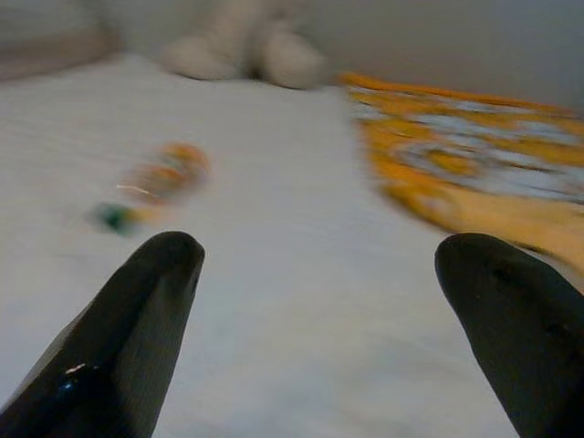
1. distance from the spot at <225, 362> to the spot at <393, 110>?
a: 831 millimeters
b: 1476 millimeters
a
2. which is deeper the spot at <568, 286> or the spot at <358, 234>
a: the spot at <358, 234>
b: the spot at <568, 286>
a
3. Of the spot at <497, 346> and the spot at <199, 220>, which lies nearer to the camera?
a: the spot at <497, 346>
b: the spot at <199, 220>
a
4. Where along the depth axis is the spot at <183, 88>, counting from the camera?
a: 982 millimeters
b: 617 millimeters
a
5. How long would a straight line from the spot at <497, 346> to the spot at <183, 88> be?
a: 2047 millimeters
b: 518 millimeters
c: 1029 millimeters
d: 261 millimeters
c
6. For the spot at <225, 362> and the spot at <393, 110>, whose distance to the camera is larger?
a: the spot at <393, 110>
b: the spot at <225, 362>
a
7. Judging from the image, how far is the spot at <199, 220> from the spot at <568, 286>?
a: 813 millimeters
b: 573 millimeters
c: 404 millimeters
c
